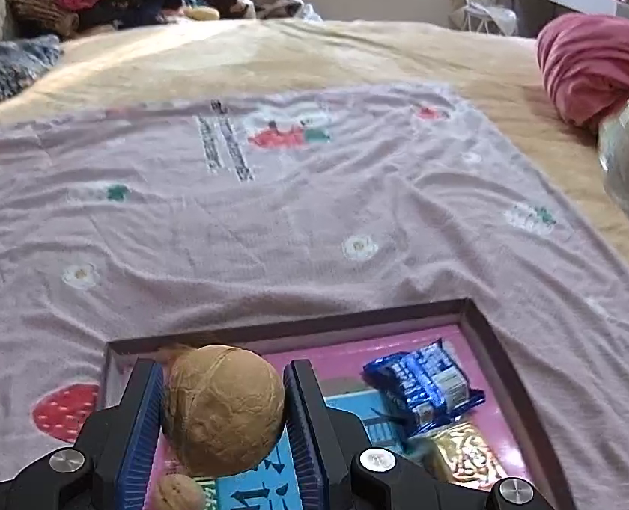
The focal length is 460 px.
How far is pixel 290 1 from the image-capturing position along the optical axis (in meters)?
2.09

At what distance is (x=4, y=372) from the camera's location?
311mm

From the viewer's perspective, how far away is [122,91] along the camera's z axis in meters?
0.82

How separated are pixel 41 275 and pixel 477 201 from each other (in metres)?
0.50

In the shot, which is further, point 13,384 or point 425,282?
point 425,282

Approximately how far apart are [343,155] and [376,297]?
260mm

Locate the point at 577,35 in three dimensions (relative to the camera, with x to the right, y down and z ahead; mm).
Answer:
(534, -413, 722)

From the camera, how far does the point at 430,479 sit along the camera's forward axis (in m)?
0.08

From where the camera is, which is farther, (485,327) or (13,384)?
(485,327)

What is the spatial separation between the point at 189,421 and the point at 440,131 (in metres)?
0.68

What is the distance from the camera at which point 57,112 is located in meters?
0.73

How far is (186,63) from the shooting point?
0.97m

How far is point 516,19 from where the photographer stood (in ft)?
7.40

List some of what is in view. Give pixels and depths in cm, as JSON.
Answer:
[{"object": "larger round brown walnut", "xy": [224, 410], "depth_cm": 10.2}, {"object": "shallow rectangular tray", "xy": [505, 383], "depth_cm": 33.8}, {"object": "lilac strawberry-print sheet", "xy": [160, 226], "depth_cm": 46.4}]

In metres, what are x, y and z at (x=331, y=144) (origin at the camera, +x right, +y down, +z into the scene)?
(0.026, -0.154, 0.639)

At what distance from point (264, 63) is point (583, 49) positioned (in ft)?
2.25

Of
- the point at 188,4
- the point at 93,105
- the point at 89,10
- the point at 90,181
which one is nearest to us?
the point at 90,181

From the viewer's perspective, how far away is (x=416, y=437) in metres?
0.30
